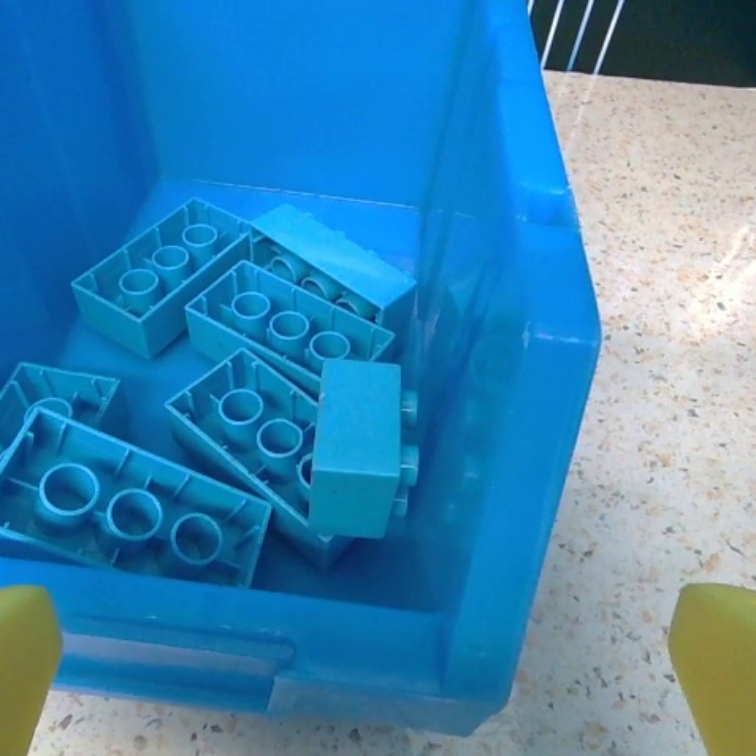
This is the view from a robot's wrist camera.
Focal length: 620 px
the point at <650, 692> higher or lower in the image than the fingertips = lower
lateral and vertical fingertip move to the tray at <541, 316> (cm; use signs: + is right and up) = [2.6, 4.2]
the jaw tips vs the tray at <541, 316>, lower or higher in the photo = lower
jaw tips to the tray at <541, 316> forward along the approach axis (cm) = 1.6
